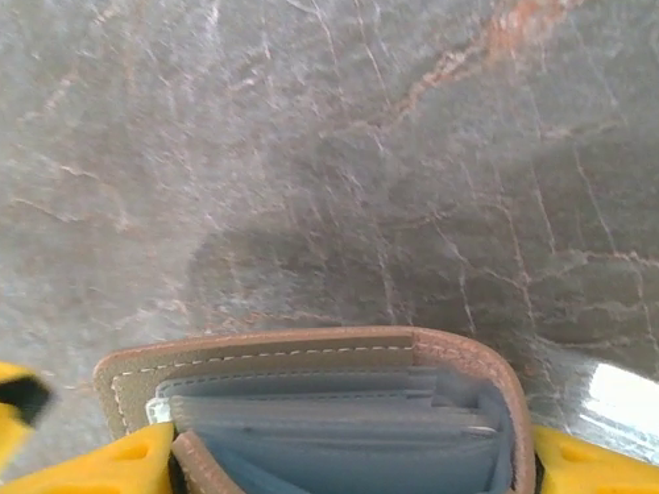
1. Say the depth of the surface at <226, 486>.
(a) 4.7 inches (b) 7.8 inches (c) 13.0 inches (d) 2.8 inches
d
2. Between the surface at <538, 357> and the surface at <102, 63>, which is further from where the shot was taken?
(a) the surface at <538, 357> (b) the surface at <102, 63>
b
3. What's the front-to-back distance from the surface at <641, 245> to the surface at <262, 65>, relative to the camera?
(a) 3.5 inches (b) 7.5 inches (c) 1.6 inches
c
